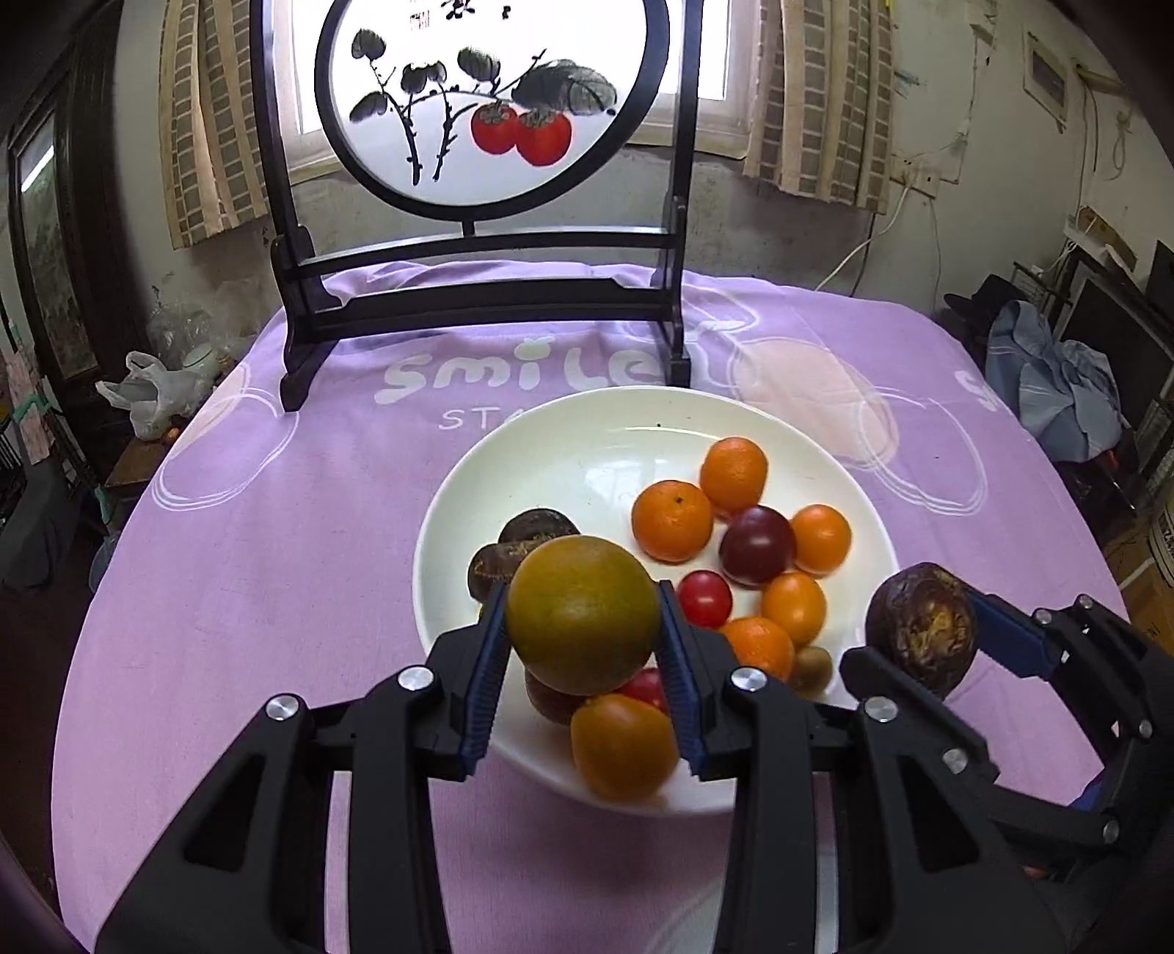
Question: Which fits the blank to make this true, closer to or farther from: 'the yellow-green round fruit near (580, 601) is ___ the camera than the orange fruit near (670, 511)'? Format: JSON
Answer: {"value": "closer to"}

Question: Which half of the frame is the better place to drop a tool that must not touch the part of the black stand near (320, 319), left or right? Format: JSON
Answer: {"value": "right"}

